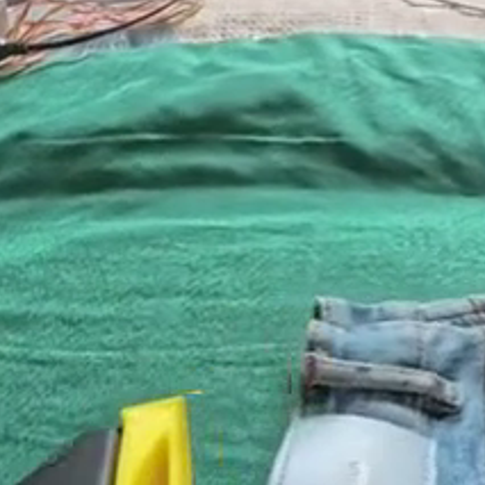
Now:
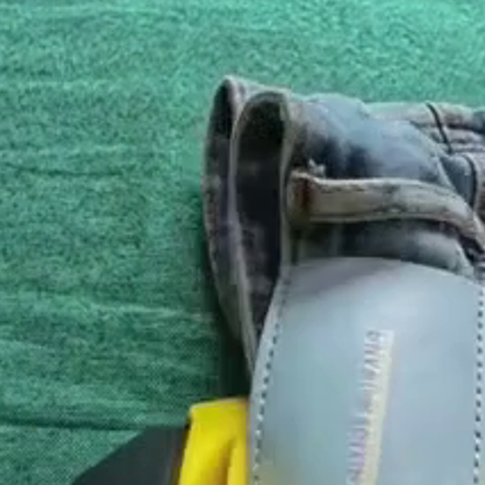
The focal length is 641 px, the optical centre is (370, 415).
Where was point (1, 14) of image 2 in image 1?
[181, 252]
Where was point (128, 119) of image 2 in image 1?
[278, 326]
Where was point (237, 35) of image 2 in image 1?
[351, 260]
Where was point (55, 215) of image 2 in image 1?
[230, 391]
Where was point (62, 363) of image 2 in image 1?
out of view
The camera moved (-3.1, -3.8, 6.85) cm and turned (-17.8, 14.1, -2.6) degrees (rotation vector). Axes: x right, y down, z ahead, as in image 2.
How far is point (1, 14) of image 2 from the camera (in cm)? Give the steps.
Match in image 1: (181, 252)
Lens distortion: too large to triangulate
Estimated depth: about 20.3 cm
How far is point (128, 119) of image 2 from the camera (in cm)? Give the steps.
Match in image 1: (278, 326)
Lens distortion: too large to triangulate
Estimated depth: about 20.5 cm
